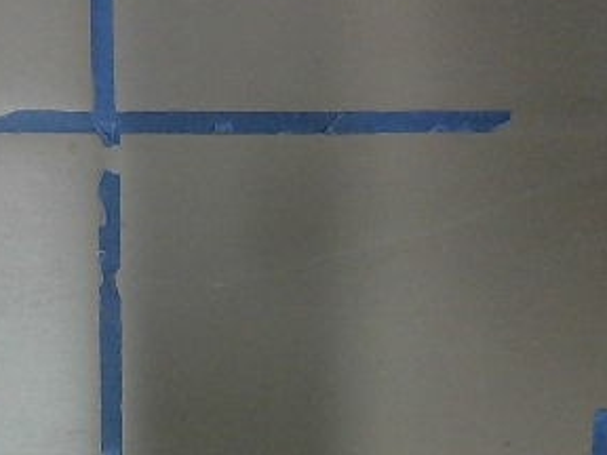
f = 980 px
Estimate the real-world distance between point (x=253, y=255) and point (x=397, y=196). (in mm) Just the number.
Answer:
72
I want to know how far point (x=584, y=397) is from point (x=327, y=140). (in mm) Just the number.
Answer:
179
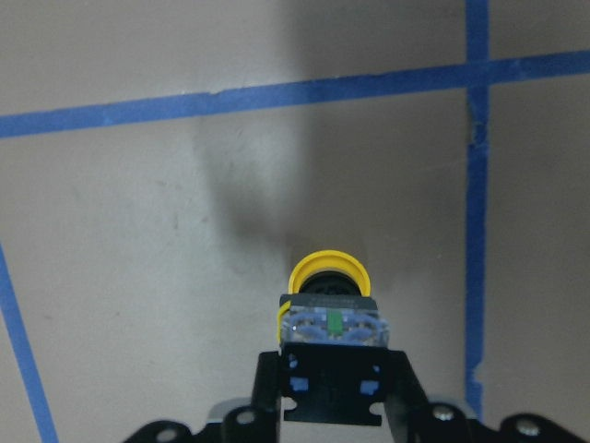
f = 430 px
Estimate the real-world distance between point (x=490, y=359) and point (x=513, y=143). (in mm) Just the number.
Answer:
116
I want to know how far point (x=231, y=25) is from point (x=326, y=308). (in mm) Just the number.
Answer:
129
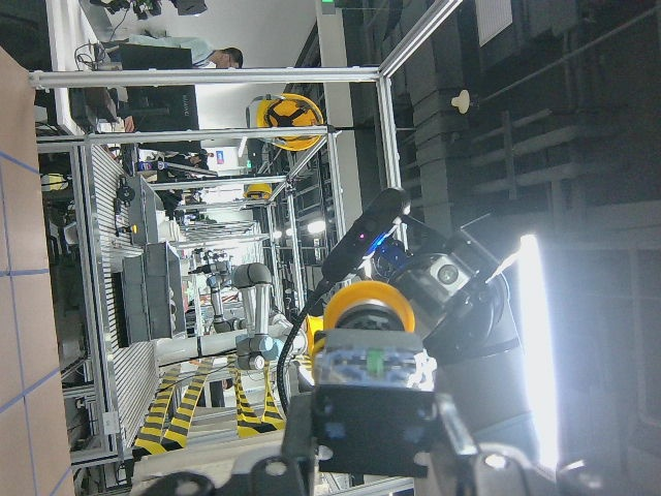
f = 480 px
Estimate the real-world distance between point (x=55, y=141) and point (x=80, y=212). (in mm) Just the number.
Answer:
270
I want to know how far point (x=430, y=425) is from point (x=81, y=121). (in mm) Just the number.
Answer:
2022
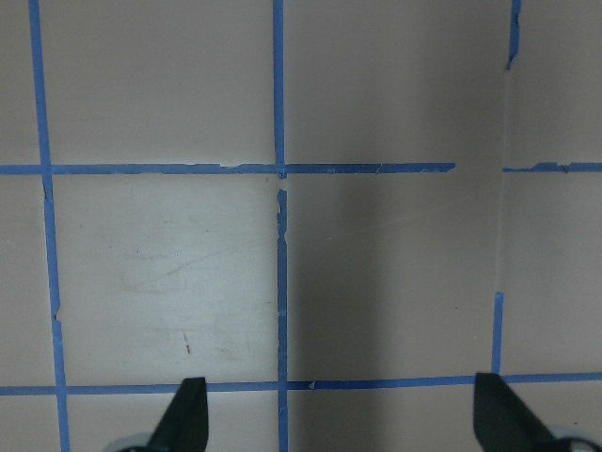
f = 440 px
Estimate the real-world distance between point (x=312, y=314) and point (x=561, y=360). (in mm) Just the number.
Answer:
291
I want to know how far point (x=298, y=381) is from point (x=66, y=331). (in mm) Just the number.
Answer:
257
